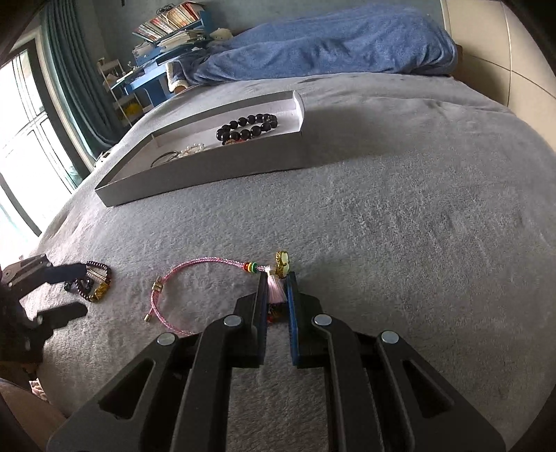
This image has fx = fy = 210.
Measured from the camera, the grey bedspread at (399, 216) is 13cm away.
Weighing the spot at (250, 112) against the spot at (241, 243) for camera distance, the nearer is the spot at (241, 243).
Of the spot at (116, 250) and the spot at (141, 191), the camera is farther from the spot at (141, 191).
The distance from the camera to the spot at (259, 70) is 77cm.
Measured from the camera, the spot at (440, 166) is 16cm away.
